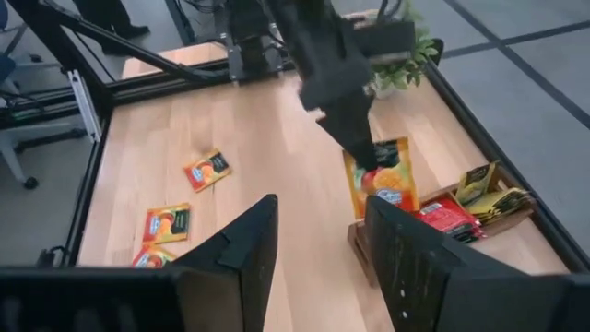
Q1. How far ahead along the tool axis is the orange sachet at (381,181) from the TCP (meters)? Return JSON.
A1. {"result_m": 0.186}

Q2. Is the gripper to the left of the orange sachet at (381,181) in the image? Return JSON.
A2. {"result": true}

